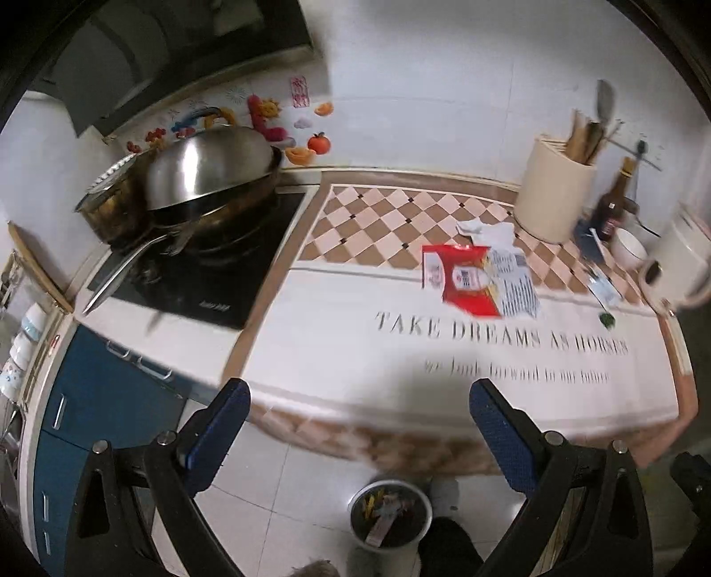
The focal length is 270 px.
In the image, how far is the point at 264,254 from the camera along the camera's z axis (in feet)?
1.689

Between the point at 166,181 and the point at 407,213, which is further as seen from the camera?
the point at 407,213

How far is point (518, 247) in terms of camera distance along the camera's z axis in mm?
482

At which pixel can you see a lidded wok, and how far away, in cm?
[200,178], 36.2 cm

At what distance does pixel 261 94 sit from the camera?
496 mm

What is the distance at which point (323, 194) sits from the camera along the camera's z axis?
2.070ft

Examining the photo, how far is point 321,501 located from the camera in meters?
0.844

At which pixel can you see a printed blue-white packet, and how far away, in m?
(511,284), 0.421 m

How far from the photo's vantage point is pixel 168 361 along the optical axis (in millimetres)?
390

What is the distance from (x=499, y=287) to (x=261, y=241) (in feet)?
1.526

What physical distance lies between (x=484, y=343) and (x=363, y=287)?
0.691ft

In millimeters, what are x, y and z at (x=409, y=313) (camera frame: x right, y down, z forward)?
(78, 18, 406)

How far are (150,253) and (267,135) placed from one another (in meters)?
0.422

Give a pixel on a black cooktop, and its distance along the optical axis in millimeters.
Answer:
(213,271), 500 millimeters

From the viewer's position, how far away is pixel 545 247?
18.78 inches

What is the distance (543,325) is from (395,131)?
0.514m

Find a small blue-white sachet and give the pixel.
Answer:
(602, 286)

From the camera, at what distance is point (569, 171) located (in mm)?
349

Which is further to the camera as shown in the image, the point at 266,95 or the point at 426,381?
the point at 266,95

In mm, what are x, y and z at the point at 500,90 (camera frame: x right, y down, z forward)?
(299, -445, 384)

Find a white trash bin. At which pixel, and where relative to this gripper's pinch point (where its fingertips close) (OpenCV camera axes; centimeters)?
(391,515), offset (10.7, 64.8, 53.7)

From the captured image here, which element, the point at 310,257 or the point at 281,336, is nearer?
the point at 281,336

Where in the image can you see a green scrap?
[607,318]
